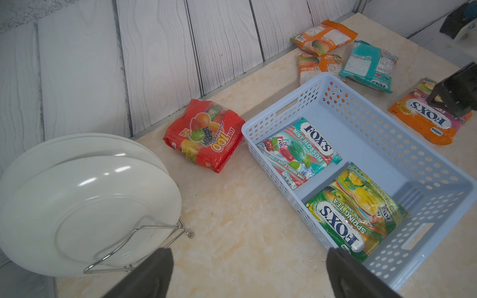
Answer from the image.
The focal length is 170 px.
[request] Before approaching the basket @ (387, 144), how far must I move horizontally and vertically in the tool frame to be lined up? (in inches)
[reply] 11.7 inches right; 1.8 inches down
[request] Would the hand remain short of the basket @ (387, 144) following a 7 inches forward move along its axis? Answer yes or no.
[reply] yes
